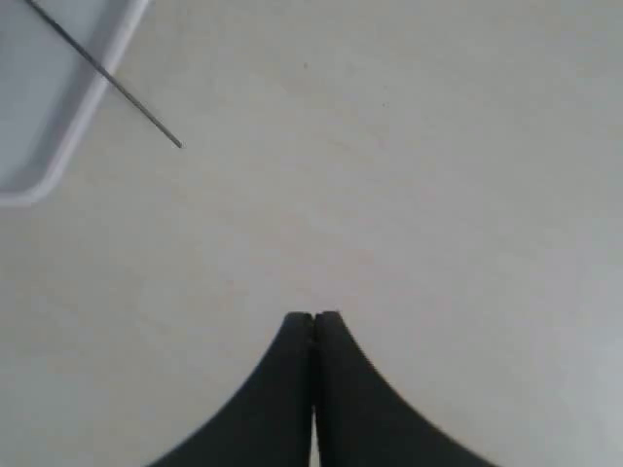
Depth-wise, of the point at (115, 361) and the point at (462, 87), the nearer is the point at (462, 87).
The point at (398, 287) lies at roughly 0.246 m from the camera.
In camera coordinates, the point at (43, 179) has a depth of 0.250 m.
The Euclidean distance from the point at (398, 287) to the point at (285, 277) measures 0.058 m.
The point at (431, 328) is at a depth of 0.249 m.
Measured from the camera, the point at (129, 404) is 0.275 m away.
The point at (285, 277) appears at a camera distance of 0.251 m.
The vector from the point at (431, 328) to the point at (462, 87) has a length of 0.121 m.
